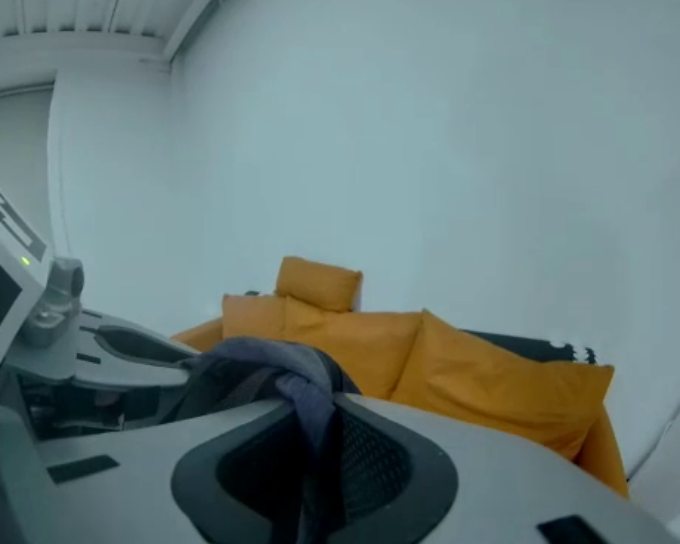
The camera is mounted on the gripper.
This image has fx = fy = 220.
Prompt: What's the camera's distance to the spot at (461, 393)? Report lengths in inches. Roughly is fine.
Response: 16 inches

Prompt: What's the camera's distance to the spot at (170, 269)? Report lengths in inches. Roughly is fine.
Response: 56 inches

Prompt: What's the camera's distance to the spot at (506, 416)? Report lengths in inches. Roughly is fine.
Response: 14 inches

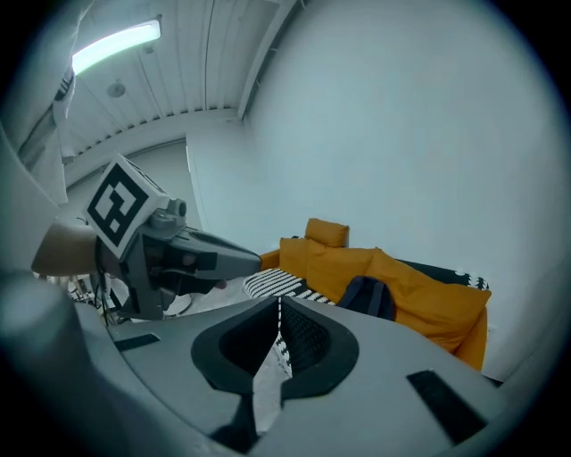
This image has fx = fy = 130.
Prompt: What's the camera's distance to the spot at (373, 266)? Report lengths in inches. Roughly is fine.
Response: 20 inches

Prompt: What's the camera's distance to the spot at (394, 162)? Report lengths in inches. Roughly is fine.
Response: 19 inches

Prompt: What's the camera's distance to the spot at (307, 322)? Report lengths in inches. Roughly is fine.
Response: 3 inches

